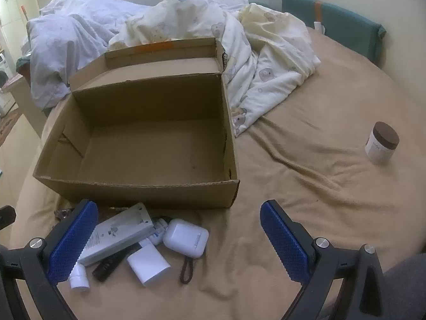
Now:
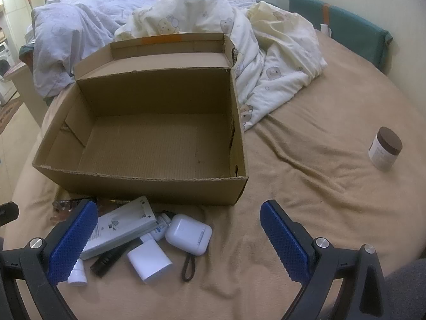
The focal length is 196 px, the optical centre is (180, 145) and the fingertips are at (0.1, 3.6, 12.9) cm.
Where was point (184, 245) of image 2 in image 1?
[181, 249]
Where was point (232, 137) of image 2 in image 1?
[225, 141]
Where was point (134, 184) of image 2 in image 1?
[130, 191]
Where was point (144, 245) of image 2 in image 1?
[143, 249]
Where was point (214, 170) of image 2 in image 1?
[208, 175]
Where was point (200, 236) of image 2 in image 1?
[197, 240]
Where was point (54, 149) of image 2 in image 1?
[53, 160]
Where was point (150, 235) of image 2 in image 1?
[148, 240]
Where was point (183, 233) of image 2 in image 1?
[180, 236]
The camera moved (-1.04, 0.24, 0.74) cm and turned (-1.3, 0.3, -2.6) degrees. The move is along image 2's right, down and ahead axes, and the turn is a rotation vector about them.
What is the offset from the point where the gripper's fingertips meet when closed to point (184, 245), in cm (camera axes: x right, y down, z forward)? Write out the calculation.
Match in image 1: (181, 249)
Lens distortion: too large to triangulate
Depth ≈ 21.3 cm
Right of the camera ≈ 0.5 cm
Down from the camera ≈ 11.9 cm
Offset = (right, down, depth) - fingertips = (0.5, 11.9, 21.3) - (0.1, 3.6, 12.9) = (0.4, 8.3, 8.4) cm
Between the fingers? no
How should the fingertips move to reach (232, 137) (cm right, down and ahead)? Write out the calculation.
Match in image 1: (225, 141)
Lens distortion: small
With the camera's turn undone = (225, 141) rotated by (1.3, -0.3, 2.6) degrees = (224, 139)
Parallax in x = 224 - 232 = -8 px, too small to triangulate
Depth ≈ 28.3 cm
Right of the camera = (x - centre x) × depth / focal length = (232 - 180) × 28.3 / 196 = 7.5 cm
Down from the camera = (y - centre y) × depth / focal length = (137 - 145) × 28.3 / 196 = -1.2 cm
Offset = (right, down, depth) - fingertips = (7.5, -1.2, 28.3) - (0.1, 3.6, 12.9) = (7.4, -4.8, 15.4) cm
Between the fingers? no
